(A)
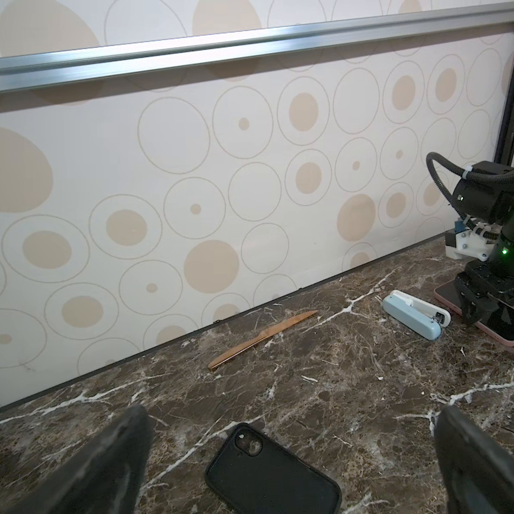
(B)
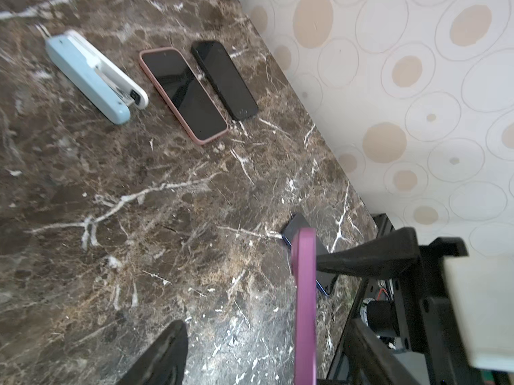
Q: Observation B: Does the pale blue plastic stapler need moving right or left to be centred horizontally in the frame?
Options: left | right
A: right
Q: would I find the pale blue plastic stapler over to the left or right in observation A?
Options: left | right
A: right
